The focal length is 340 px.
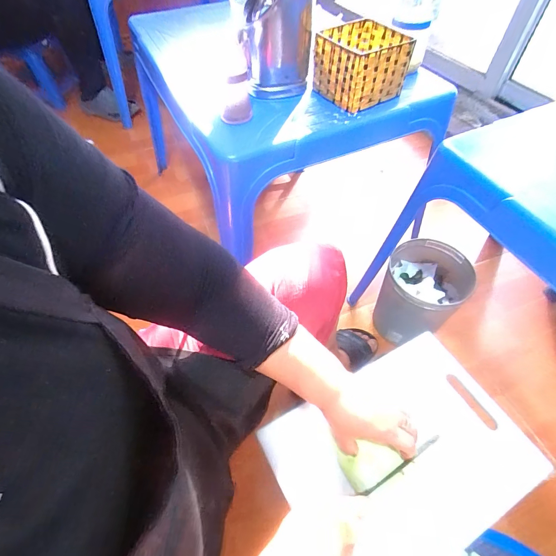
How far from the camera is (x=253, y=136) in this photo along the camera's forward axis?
56.6cm

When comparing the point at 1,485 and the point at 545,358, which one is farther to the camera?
the point at 545,358

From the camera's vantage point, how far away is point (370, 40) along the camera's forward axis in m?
0.637

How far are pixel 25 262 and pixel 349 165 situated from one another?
1222 millimetres

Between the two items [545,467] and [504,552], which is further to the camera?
[504,552]

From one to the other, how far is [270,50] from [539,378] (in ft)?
3.144

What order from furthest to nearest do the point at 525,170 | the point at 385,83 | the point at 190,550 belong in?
the point at 525,170, the point at 385,83, the point at 190,550

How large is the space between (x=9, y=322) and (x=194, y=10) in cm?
119.8

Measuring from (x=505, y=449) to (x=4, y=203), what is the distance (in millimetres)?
629

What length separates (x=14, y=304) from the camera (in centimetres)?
15.5

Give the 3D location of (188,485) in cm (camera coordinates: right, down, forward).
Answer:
(-8.4, 19.5, 31.8)

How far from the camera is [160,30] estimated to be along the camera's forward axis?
1133 millimetres

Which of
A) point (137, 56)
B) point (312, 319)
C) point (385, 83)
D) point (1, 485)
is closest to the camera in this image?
point (1, 485)

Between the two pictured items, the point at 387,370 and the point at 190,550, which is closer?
the point at 190,550

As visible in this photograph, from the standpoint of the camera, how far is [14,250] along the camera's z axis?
15.7 cm

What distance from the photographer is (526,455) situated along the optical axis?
1.585 ft

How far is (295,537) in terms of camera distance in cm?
35.5

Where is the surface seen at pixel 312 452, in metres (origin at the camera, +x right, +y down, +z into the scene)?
(0.051, 0.257, 0.494)

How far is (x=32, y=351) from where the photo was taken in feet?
0.521

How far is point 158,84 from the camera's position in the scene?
85.3cm

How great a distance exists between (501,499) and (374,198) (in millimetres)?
1114

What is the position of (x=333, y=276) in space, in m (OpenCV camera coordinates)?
(0.077, -0.002, 0.469)

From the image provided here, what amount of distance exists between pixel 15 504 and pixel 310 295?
351 mm
